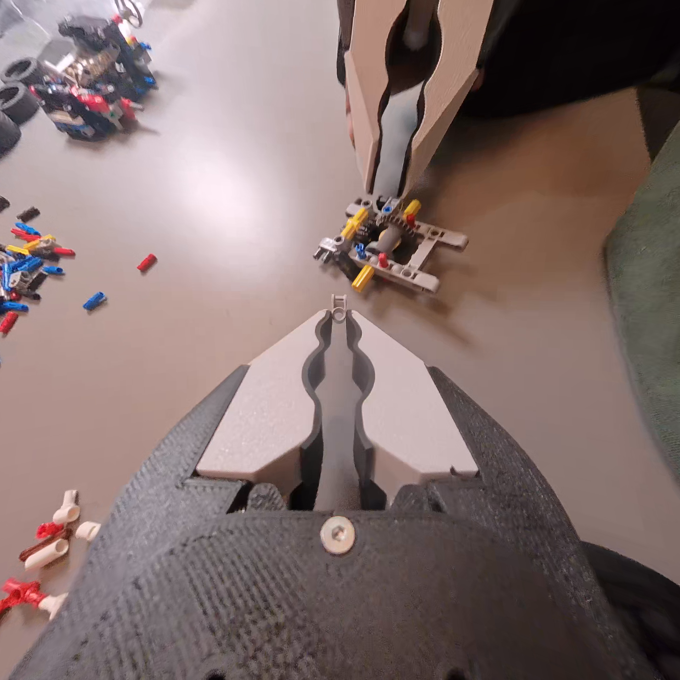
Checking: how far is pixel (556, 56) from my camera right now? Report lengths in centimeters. About 21.3cm.
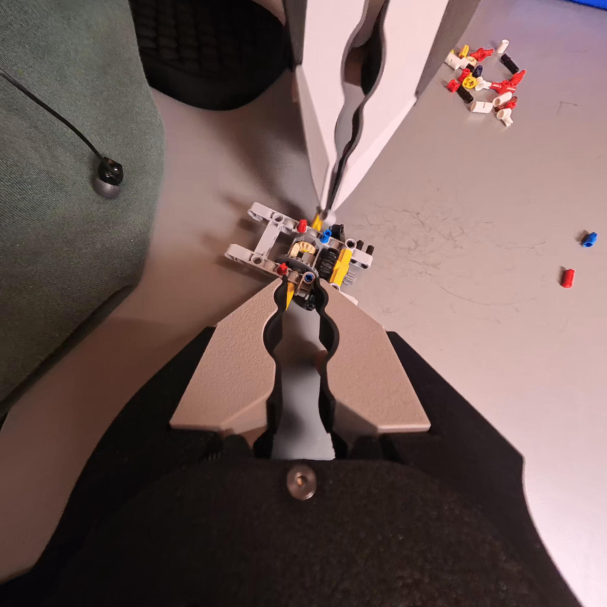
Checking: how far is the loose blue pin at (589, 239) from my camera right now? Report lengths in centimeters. About 19.8cm.
